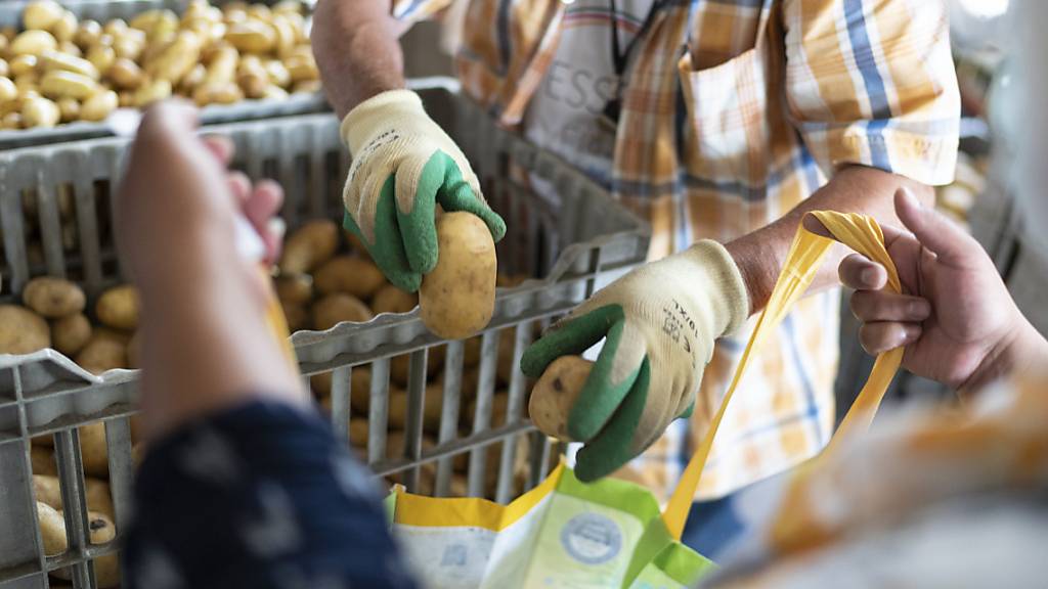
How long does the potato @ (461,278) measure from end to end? I'd put the potato @ (461,278) at 105mm.
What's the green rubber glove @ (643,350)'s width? 112mm or so.
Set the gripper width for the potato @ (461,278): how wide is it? Best guess: 59mm.
